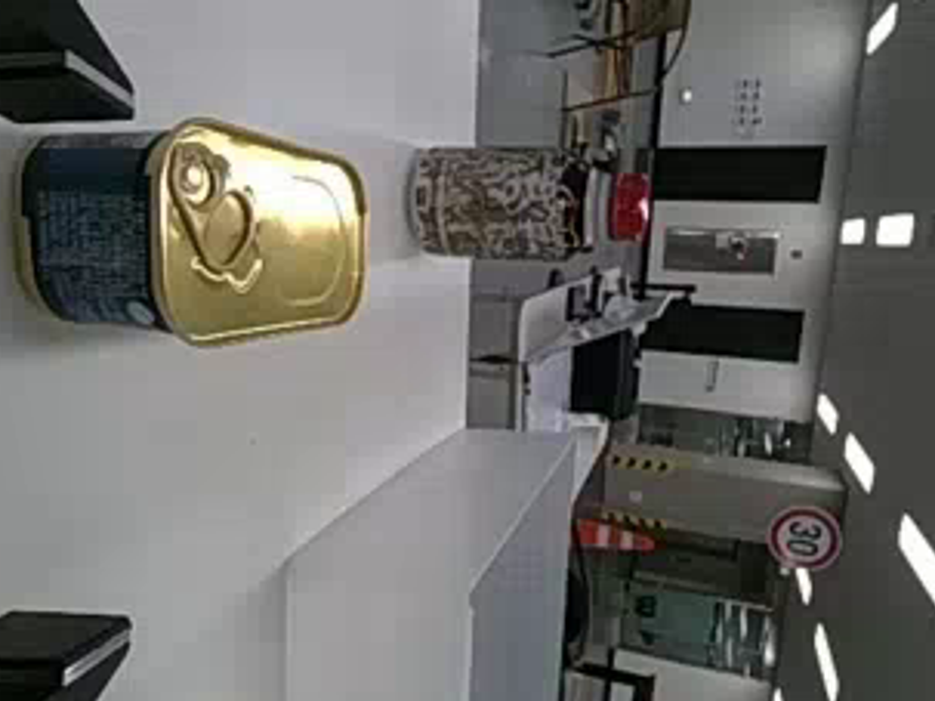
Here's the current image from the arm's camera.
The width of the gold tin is 55 mm.
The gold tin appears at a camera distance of 191 mm.
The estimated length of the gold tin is 108 mm.
